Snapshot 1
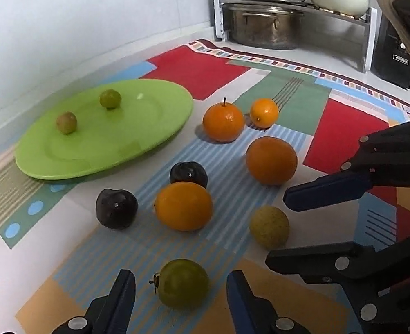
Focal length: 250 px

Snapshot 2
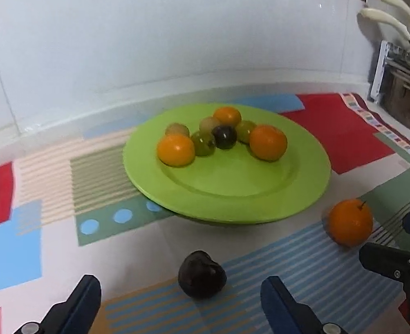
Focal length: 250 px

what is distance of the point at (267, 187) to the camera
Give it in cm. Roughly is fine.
Roughly 23 centimetres
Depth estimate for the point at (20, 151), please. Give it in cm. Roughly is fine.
Roughly 26 centimetres
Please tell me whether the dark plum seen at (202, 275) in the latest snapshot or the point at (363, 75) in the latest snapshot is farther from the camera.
The point at (363, 75) in the latest snapshot
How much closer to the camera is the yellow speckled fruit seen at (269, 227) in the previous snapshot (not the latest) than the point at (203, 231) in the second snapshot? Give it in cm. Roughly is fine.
5 centimetres
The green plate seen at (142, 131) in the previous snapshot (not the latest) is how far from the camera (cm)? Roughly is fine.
Roughly 26 centimetres
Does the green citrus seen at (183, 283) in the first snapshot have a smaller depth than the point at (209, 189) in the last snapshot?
Yes
